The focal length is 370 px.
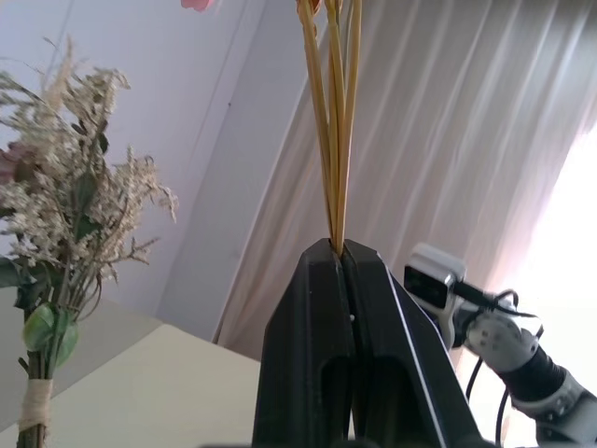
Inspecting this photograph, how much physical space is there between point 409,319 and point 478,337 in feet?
1.110

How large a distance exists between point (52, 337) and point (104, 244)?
0.193 ft

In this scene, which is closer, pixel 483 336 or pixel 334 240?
pixel 334 240

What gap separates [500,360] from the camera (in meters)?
0.354

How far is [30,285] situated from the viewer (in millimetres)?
192

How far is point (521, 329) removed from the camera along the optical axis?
341mm

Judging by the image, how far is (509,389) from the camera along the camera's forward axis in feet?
1.203

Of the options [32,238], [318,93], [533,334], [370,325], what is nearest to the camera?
[370,325]

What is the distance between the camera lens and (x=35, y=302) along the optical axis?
0.195 meters

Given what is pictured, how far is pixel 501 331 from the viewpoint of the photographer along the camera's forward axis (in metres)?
0.344

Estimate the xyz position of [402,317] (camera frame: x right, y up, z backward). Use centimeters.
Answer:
(1.9, -1.7, -6.6)

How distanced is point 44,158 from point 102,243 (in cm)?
5.8

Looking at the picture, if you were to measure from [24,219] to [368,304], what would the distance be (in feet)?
0.654

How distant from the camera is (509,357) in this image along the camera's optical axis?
34.9 centimetres

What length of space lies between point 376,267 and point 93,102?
228 mm

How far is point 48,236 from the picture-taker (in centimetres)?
19.7

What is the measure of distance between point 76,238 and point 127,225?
0.131 ft

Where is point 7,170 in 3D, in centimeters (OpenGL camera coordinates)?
(-15.2, 2.9, -18.9)

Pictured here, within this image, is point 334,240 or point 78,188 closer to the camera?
point 334,240

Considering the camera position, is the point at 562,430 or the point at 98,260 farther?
the point at 562,430

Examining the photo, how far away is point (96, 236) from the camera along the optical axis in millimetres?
221

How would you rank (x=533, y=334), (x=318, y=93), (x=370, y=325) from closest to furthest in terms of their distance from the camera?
(x=370, y=325), (x=318, y=93), (x=533, y=334)

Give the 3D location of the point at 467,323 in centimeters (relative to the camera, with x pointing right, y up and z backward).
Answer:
(16.4, -9.5, -35.4)
